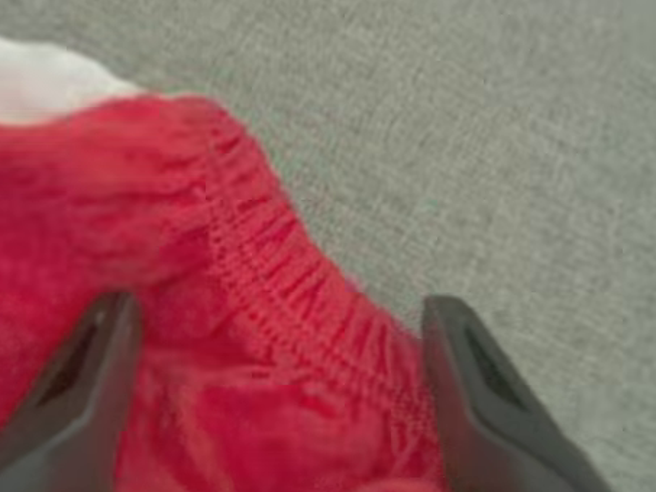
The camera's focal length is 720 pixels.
Q: Identify whichever of point (610, 424) and point (593, 26) lies farther from the camera.
A: Point (593, 26)
Q: Estimate the distance between the camera and point (358, 0). (Unit: centimetres)
A: 15.7 centimetres
Q: How far off is point (530, 262) from whoever took this picture? (Unit: centimetres)
A: 14.2 centimetres
Q: Camera distance of point (626, 161)? (Unit: centimetres)
A: 16.3 centimetres
Q: What's the z-distance of point (339, 103) from the camera? (Unit: centimetres)
A: 14.3 centimetres
Q: Quick one: depth of point (498, 229)? (Unit: centimetres)
A: 14.3 centimetres
Q: Determine the distance from point (610, 424) to point (358, 0). (Unit: centimetres)
A: 9.8 centimetres
